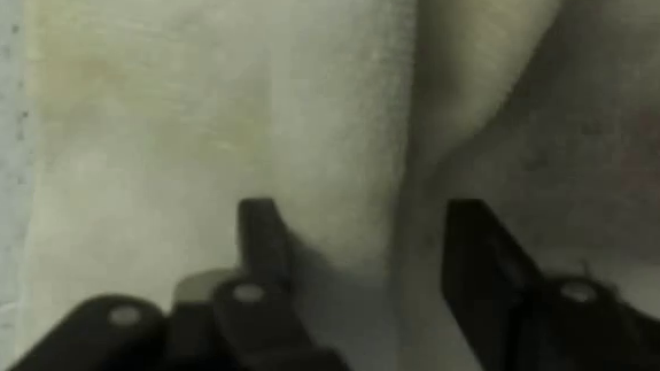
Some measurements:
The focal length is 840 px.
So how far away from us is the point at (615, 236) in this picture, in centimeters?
20.5
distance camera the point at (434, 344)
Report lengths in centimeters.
20.7
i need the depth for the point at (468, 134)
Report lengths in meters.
0.178
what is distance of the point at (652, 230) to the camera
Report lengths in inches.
8.1
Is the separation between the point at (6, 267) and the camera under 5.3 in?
no
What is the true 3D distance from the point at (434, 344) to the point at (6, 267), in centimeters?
10.9
